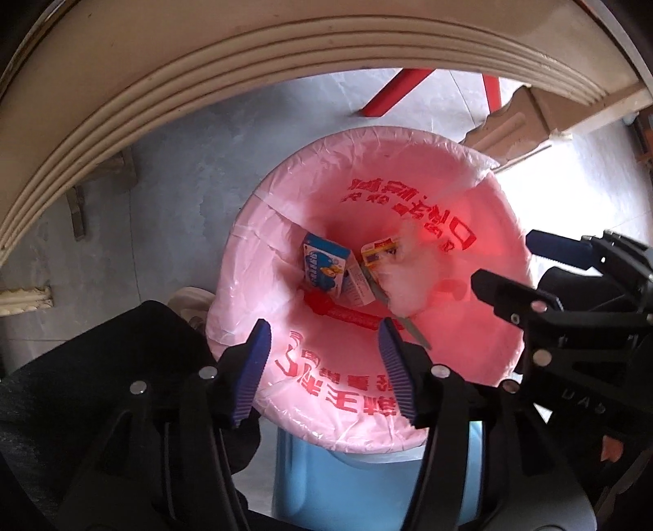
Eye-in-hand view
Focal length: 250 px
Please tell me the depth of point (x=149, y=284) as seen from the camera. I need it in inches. 16.9 inches.
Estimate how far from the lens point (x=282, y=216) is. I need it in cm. 19.6 centimetres.
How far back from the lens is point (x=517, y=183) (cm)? 44.2 centimetres.
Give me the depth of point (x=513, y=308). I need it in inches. 3.5 inches.
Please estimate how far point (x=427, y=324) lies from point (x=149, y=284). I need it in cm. 51.7 centimetres.
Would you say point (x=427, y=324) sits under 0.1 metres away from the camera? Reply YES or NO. NO.
